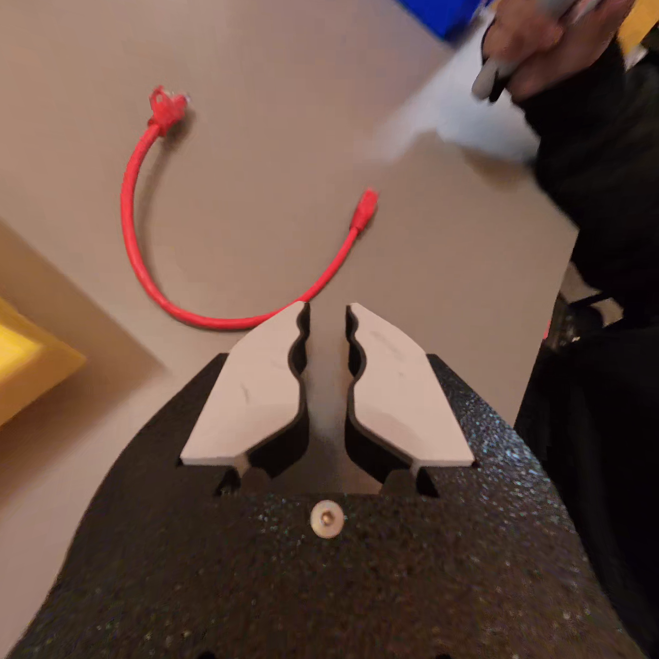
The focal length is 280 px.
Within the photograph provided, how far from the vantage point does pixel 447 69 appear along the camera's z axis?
0.307 m

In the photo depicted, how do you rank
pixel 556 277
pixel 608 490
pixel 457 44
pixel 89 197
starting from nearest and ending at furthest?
1. pixel 89 197
2. pixel 608 490
3. pixel 556 277
4. pixel 457 44

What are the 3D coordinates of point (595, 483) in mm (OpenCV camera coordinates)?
(208, 120, 216)

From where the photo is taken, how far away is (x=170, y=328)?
0.460ft

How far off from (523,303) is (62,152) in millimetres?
326

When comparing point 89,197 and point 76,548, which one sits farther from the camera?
point 89,197

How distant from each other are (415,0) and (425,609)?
0.490 meters

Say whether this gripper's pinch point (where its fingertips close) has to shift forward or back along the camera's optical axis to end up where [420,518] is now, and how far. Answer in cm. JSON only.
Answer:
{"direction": "back", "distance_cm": 9.4}

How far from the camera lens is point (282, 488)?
0.135 meters

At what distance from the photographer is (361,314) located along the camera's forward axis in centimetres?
11.5

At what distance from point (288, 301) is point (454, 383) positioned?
0.109 meters

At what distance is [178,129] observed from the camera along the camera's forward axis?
17.5 centimetres

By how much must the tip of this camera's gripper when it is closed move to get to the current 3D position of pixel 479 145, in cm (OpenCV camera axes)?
(15.4, -17.8, 14.0)

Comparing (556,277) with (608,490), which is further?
(556,277)

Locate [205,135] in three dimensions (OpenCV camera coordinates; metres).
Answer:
(-0.081, -0.126, 0.180)

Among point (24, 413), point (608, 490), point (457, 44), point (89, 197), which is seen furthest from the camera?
point (457, 44)

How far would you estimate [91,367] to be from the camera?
12.5cm

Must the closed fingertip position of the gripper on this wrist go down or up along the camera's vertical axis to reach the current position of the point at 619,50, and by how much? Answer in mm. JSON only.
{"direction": "up", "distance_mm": 216}

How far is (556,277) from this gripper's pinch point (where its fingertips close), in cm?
24.6

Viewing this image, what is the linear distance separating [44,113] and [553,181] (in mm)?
409

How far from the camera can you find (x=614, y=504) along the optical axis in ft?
0.668

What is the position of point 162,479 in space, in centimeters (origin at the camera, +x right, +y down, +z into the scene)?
(-3.5, 3.2, 5.8)

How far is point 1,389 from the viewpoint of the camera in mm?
79

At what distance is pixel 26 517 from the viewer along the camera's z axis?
10.5cm

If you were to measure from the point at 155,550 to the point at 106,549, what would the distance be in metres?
0.012

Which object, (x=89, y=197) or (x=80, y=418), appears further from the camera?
(x=89, y=197)

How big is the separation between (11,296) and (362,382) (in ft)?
0.523
